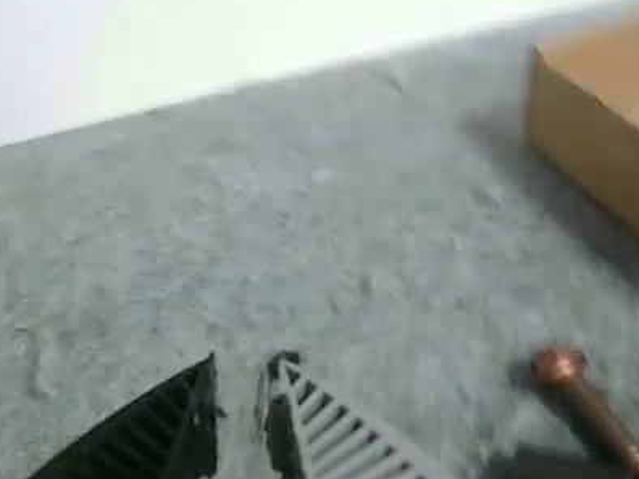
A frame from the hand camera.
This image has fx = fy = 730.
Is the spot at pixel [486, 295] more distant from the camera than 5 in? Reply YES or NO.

YES

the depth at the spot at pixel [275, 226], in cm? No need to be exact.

35 cm

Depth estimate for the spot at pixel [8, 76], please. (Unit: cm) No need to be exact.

43 cm

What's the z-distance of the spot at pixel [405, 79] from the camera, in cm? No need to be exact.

45 cm

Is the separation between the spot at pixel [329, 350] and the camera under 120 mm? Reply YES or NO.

NO

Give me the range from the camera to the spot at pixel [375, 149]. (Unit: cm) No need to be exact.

39 cm

